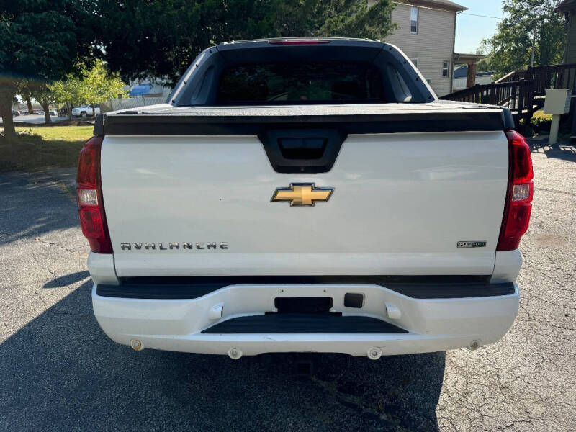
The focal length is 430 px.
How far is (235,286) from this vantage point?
218 cm

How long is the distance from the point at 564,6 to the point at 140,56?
53.3 feet

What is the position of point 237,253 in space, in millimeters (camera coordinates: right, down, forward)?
(-251, 190, 2176)

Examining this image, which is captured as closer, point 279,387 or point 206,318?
point 206,318

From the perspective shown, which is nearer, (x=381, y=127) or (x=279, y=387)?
(x=381, y=127)

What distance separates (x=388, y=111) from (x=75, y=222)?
6048 millimetres

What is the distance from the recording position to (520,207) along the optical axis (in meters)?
2.13

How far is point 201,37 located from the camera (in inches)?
491

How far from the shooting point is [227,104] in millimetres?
3904

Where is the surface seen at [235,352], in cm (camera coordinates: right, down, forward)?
(-26, 68, 216)

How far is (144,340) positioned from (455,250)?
164cm

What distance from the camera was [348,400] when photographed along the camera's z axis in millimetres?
2645

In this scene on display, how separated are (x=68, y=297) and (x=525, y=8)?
5628cm

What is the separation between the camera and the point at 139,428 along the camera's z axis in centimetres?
245

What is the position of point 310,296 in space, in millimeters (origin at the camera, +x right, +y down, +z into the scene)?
(115, 406, 2191)

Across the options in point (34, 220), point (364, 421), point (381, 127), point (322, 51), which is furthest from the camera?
point (34, 220)

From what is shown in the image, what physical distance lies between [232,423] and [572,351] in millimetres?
2466

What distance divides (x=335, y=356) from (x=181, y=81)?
2.44 m

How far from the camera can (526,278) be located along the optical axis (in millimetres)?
4414

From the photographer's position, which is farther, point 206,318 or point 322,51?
point 322,51

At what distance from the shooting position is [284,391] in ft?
9.05

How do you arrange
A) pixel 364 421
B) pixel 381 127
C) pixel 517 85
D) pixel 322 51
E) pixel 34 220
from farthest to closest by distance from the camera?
1. pixel 517 85
2. pixel 34 220
3. pixel 322 51
4. pixel 364 421
5. pixel 381 127

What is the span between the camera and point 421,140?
6.77ft
